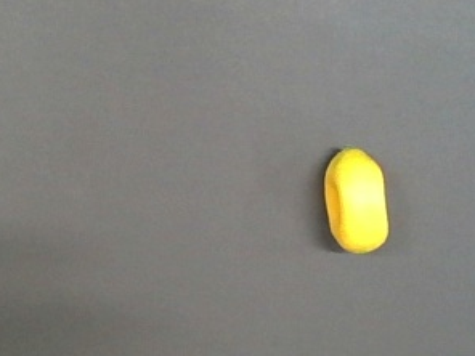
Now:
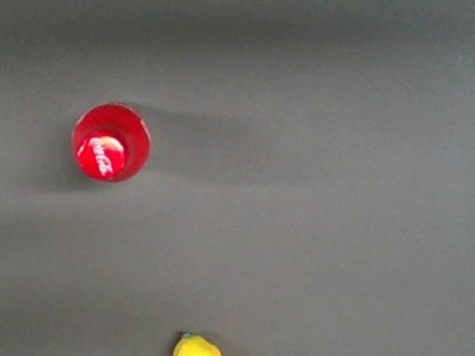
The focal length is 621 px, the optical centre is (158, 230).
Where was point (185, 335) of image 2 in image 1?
[346, 148]
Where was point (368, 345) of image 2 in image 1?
out of view
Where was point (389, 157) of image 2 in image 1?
out of view
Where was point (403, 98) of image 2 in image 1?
out of view
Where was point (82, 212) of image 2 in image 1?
out of view
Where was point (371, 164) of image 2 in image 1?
out of view
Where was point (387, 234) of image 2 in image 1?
out of view
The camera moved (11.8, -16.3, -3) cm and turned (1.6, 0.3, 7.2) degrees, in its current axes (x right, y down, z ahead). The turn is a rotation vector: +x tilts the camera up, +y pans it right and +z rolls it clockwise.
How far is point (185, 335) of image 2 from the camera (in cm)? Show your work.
Match in image 1: (346, 148)
Lens distortion: small
Without the rotation = (346, 148) rotated by (-1.6, -0.3, -7.2) degrees = (331, 143)
Shift in y = 143 - 335 = -192 px
Pixels from centre = 143 - 230 = -87 px
Depth = (focal length * move down - pixels from centre * move ahead) / shift = (621 * (-16.3) - (-87) * (-3)) / (-192) = (-10122.3 - 261) / (-192) = -10383.3 / (-192) = 54.1 cm
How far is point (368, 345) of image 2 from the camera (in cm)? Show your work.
Match in image 1: out of view, so can't triangulate
Depth ≈ 55.5 cm
